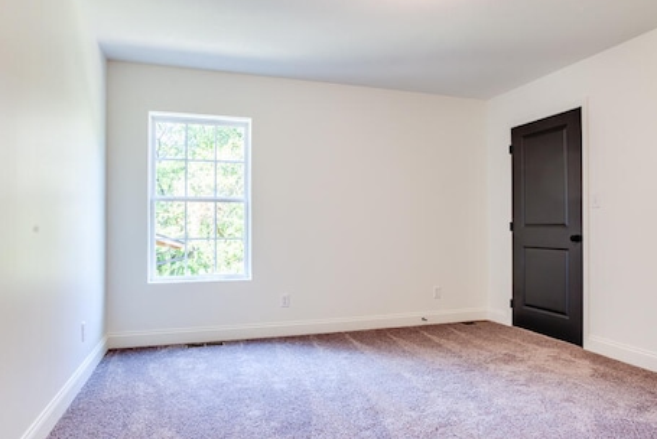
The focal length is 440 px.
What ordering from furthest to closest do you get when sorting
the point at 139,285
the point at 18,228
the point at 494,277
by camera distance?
the point at 494,277 → the point at 139,285 → the point at 18,228

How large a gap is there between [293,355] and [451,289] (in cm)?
199

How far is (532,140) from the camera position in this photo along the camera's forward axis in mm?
4106

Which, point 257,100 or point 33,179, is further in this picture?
point 257,100

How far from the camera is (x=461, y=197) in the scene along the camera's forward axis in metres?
4.71

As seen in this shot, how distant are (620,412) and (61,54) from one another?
3.62 meters

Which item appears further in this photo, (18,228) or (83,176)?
(83,176)

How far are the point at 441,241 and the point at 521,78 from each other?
1777 mm

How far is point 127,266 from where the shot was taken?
151 inches

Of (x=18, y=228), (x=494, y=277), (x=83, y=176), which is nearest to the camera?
(x=18, y=228)

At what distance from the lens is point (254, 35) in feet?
10.7

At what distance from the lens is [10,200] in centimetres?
183

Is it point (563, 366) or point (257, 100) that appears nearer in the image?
point (563, 366)

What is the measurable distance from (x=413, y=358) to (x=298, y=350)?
3.13 feet

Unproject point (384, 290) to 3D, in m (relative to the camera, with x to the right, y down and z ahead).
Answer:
(0.58, 0.73, 4.43)

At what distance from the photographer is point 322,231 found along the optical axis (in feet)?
14.0

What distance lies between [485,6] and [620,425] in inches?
98.6

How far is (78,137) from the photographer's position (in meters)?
2.90

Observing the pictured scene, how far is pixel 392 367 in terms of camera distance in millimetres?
3159

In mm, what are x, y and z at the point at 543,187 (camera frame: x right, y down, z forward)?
(1991, -298, 3959)

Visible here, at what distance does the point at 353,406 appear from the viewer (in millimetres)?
2475

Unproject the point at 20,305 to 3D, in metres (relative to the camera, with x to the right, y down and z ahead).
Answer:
(-1.28, 0.36, 1.91)

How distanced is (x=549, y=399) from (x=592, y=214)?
1700mm
